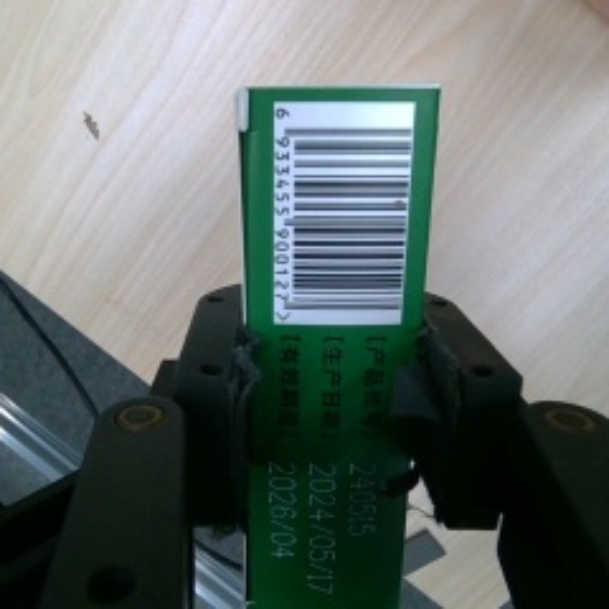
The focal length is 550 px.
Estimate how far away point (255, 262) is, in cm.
8.9
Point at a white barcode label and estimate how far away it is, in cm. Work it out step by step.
Pixel: (343, 140)
Edges: (343, 102), (343, 323)
Apparent span = 323 - 102 = 221 px
True span ≈ 3.5 cm
Distance from the camera = focal length × true span / apparent span = 550 × 3.5 / 221 = 8.7 cm
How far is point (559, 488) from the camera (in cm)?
6.1
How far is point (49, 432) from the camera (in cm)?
116.1
